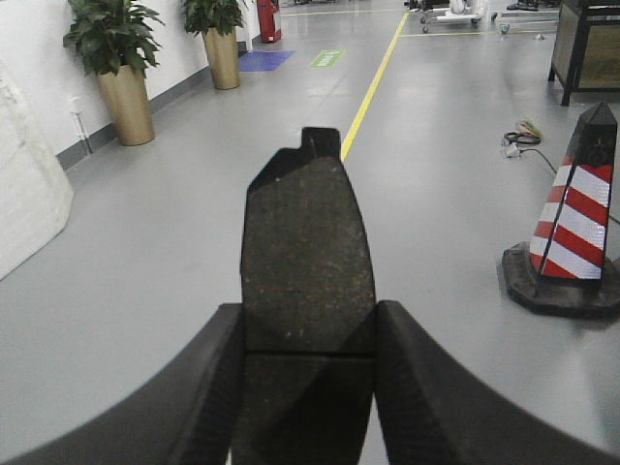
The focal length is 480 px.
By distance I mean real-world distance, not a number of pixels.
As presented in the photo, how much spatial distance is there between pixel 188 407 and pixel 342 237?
0.055 metres

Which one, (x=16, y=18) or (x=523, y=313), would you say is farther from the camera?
(x=16, y=18)

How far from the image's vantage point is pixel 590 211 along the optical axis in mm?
1495

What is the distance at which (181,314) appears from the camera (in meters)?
1.736

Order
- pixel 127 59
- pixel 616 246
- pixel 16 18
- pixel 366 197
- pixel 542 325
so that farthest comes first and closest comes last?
pixel 127 59, pixel 16 18, pixel 366 197, pixel 616 246, pixel 542 325

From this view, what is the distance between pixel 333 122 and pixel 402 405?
3.331 meters

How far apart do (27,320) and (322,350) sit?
78.45 inches

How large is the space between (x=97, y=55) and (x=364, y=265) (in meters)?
3.191

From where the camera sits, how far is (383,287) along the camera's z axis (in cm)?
177.6

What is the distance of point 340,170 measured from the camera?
125 mm

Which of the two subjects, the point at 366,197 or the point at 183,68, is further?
the point at 183,68

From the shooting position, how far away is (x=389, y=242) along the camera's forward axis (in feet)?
6.658

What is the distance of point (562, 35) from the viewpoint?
3463 mm

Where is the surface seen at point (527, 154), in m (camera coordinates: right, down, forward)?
(1.206, -0.346, 2.655)

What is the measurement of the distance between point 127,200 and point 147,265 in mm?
694

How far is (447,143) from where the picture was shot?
2.877 m

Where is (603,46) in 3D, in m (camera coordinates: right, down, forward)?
(1.863, -1.085, 3.048)

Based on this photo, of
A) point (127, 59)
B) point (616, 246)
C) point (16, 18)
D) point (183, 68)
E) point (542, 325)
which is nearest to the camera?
point (542, 325)

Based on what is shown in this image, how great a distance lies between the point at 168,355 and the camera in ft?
5.113

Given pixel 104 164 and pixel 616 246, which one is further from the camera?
pixel 104 164

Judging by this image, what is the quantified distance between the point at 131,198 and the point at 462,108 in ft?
7.495

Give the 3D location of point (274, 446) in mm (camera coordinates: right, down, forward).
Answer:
(-8, 52, 110)

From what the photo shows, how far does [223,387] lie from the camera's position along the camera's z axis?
93 millimetres
